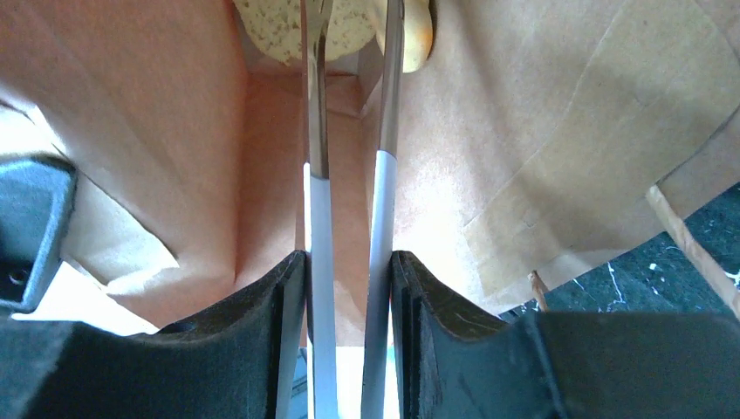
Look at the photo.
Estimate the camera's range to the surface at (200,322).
Depth: 77 mm.
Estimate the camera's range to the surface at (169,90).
Depth: 178 mm.
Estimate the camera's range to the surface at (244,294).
Depth: 98 mm.
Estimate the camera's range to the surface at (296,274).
Depth: 124 mm.
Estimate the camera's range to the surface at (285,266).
Depth: 123 mm.
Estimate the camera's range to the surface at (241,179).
Depth: 254 mm.
